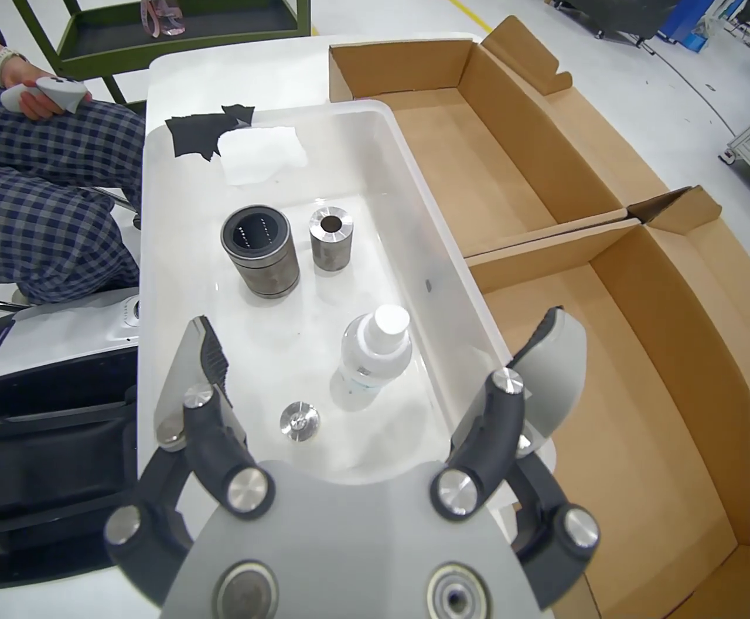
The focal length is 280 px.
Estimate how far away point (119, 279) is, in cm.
50.4
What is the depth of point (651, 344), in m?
0.26
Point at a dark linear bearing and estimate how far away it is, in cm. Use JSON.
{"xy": [259, 252], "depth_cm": 20.4}
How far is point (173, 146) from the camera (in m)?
0.22
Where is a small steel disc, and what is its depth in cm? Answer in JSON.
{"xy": [298, 421], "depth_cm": 22.6}
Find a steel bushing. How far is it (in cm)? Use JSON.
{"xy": [330, 240], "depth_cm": 23.6}
